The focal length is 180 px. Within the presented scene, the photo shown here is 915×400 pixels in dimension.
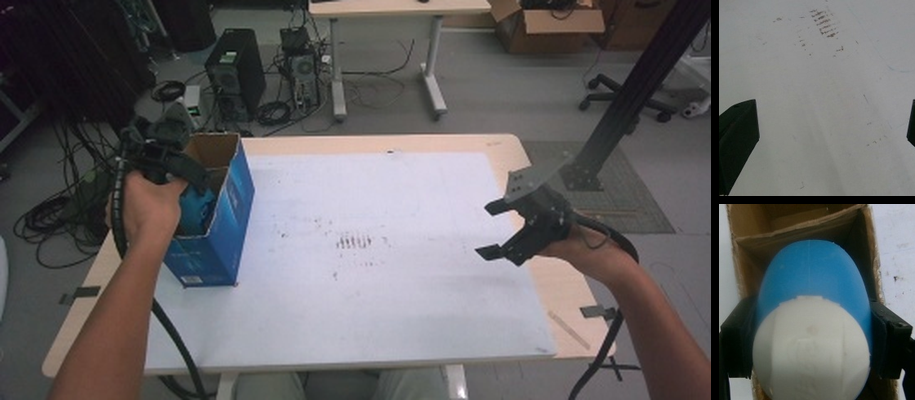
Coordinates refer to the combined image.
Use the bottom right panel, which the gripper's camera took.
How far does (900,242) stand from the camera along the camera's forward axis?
285 millimetres

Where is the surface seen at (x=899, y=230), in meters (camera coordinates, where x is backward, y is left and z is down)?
(-0.286, -0.121, -0.107)

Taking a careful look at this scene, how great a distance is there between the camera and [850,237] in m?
0.153

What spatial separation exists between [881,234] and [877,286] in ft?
0.685

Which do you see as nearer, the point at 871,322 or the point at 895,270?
the point at 871,322

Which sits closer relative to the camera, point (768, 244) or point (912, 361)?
point (912, 361)

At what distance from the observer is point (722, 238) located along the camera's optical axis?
0.959 feet

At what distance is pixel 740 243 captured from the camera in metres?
0.124

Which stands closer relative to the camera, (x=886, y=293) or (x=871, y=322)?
(x=871, y=322)

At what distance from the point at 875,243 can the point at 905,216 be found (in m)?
0.208

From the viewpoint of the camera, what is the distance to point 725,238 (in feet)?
0.958

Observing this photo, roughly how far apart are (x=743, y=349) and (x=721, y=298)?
10.26 inches

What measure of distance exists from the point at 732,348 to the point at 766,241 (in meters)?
0.089

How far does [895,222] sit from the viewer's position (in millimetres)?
286

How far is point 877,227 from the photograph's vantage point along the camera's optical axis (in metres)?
0.286

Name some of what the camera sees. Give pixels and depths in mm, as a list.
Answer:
- cardboard divider [792,235]: 133 mm
- blue bottle [813,293]: 73 mm

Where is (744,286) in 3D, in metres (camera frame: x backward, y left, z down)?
(-0.125, 0.054, -0.011)

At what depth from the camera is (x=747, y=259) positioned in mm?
136
